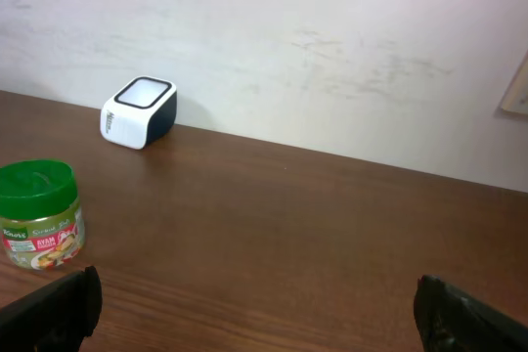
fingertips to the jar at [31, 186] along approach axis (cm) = 17
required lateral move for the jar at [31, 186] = left
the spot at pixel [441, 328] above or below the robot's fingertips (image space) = below
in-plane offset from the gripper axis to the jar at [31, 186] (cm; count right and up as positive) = (-19, -5)
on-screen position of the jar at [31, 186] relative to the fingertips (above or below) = above
